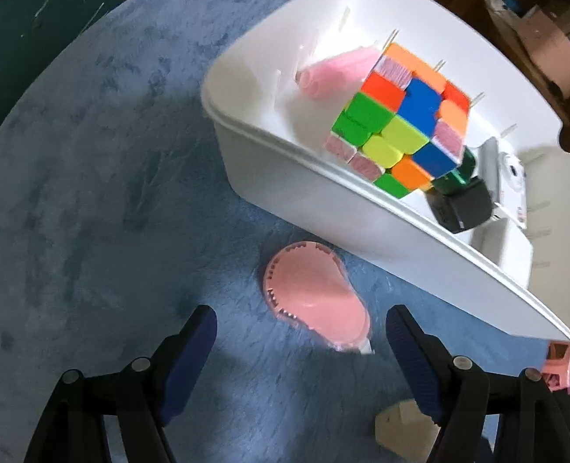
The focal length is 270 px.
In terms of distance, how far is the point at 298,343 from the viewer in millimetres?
145

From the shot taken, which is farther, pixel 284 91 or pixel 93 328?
pixel 284 91

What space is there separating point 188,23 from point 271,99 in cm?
14.6

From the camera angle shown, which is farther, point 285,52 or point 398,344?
point 285,52

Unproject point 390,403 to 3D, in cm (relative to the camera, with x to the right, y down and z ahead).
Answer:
(6.9, 11.5, 14.4)

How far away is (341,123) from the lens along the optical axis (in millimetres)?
116

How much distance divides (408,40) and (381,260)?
0.229 meters

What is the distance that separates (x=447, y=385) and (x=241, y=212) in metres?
0.136

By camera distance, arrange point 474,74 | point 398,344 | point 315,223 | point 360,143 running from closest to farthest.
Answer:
point 398,344 → point 360,143 → point 315,223 → point 474,74

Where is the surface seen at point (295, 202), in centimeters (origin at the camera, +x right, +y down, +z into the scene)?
(0.5, -1.4, 12.6)

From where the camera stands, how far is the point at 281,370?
0.457ft

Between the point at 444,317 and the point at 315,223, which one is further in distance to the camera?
the point at 444,317

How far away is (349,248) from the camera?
0.157 meters

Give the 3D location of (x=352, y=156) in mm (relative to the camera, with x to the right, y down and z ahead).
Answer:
(35, -39, 132)

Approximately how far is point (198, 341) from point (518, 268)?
233mm

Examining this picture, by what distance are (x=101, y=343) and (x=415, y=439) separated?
200 millimetres

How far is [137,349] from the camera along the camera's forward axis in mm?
127

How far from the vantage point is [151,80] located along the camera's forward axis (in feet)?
0.558

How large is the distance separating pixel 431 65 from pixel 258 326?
293mm

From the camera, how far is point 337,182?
8.7 centimetres

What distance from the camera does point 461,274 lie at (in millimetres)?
108

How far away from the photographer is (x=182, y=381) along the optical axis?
0.073 metres

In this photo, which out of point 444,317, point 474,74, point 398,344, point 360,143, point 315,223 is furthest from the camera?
point 474,74
